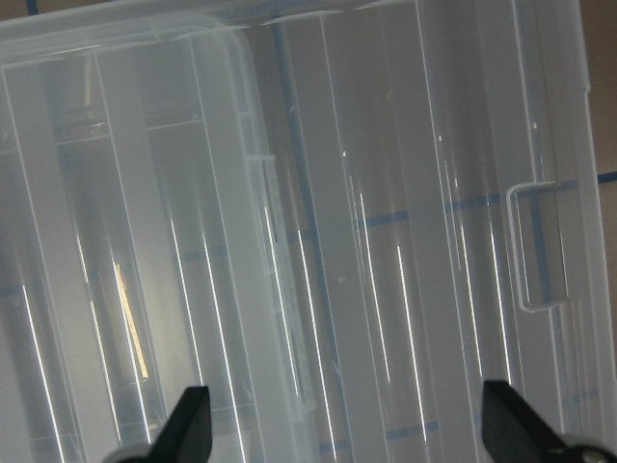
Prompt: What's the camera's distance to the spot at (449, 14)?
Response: Approximately 0.465 metres.

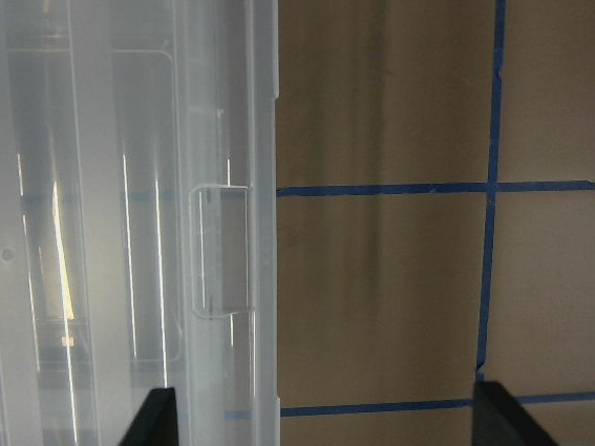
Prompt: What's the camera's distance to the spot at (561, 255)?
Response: Approximately 0.521 metres.

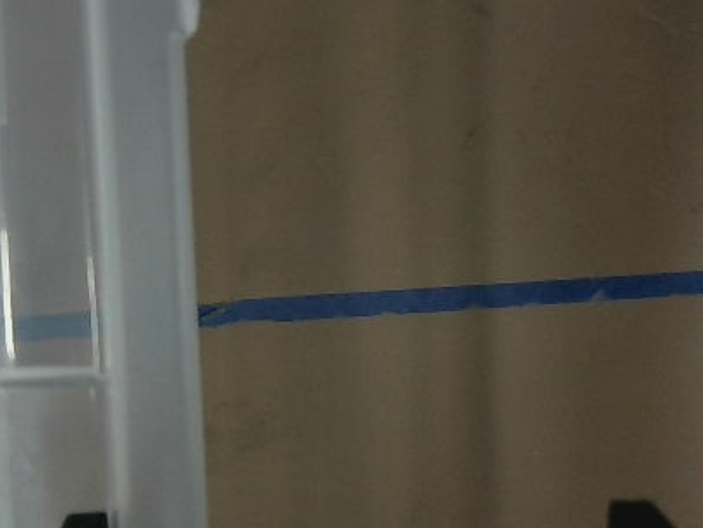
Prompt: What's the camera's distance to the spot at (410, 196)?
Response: Approximately 0.325 metres.

